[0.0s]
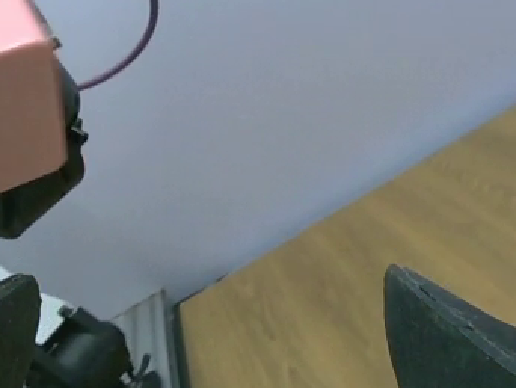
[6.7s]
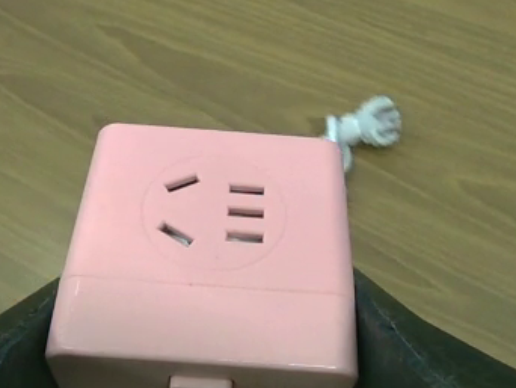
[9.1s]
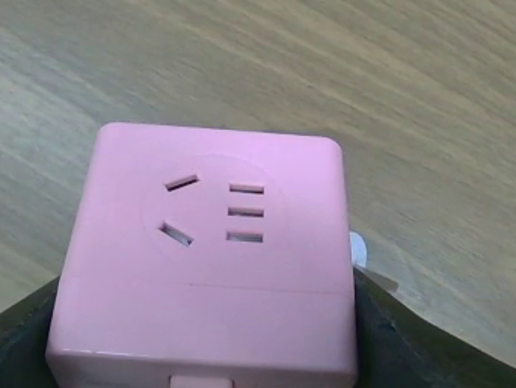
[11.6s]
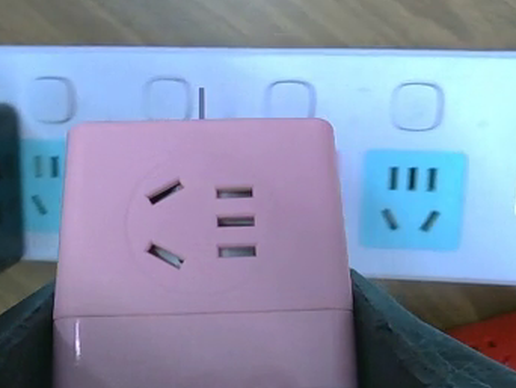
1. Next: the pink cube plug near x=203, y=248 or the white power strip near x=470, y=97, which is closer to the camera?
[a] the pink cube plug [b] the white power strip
a
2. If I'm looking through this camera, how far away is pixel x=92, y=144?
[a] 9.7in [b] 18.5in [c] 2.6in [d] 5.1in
d
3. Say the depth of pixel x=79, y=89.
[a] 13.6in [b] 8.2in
b
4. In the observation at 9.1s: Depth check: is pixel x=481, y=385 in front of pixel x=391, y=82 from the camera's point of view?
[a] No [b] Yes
b
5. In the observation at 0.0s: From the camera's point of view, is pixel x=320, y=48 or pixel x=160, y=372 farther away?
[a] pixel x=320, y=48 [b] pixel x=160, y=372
a
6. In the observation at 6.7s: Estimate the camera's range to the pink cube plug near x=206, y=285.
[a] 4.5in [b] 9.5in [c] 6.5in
a
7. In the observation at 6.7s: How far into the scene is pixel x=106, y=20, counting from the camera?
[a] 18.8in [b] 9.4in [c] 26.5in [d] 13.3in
a
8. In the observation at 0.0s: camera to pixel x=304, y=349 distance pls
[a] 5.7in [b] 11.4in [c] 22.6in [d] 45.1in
c
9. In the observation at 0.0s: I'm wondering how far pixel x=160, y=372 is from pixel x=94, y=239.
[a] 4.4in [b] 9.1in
b
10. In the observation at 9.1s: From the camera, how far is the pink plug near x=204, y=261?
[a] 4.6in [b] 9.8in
a
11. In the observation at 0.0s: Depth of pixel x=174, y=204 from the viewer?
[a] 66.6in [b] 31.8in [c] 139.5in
b
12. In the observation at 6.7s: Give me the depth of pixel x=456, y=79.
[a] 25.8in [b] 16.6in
b
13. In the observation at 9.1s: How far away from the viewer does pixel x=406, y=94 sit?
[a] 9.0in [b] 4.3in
a
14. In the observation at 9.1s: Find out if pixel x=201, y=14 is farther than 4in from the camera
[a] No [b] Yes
b
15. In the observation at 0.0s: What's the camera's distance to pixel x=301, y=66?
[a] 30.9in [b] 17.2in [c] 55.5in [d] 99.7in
a
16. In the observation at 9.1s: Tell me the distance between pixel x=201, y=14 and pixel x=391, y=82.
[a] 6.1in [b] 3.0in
b
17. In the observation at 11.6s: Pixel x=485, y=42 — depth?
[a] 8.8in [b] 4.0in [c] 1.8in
a
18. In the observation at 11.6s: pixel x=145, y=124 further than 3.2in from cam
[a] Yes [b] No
a
